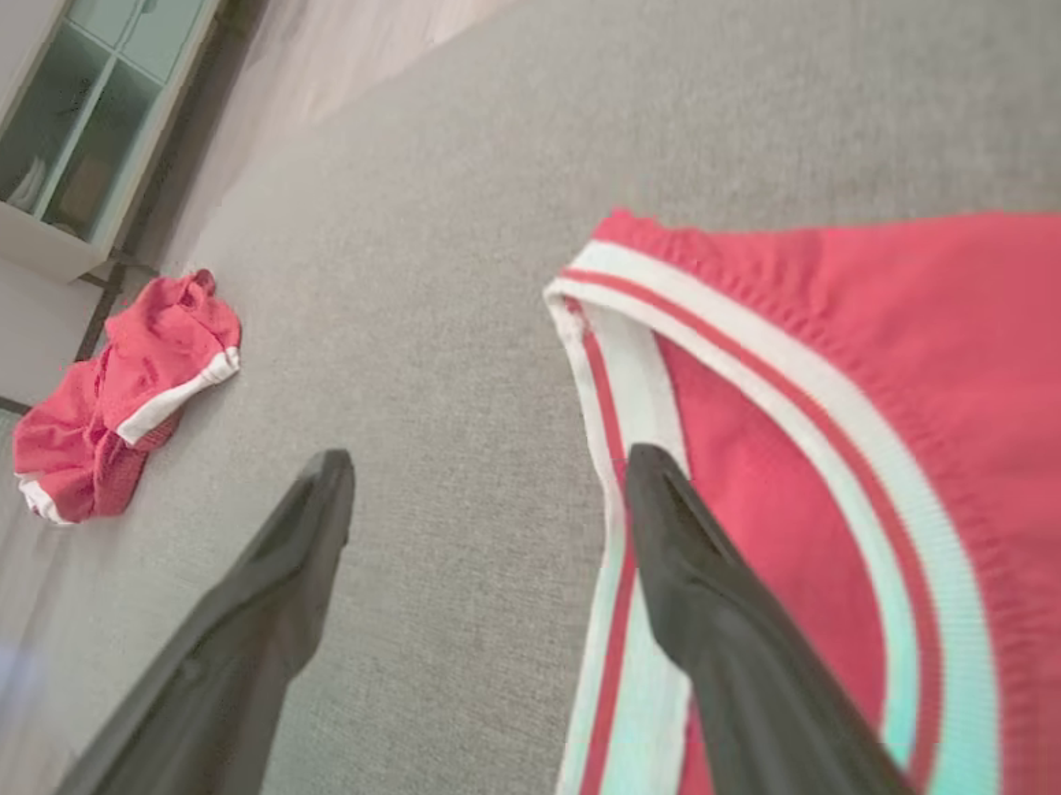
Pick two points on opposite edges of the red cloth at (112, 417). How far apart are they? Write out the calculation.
Actual span ~ 19.2 cm
Edges: (33, 508), (218, 298)
Span in pixels = sqrt((218 - 33)**2 + (508 - 298)**2) = 280 px
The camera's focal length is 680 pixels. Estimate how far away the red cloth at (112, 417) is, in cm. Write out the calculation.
Distance from the camera = focal length * actual span / span in pixels = 680 * 19.2 / 280 = 46.6 cm
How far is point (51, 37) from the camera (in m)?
1.74
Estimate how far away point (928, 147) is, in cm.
16.0
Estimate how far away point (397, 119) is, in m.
0.39
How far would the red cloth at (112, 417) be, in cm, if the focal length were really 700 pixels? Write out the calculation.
Distance from the camera = focal length * actual span / span in pixels = 700 * 19.2 / 280 = 48.0 cm
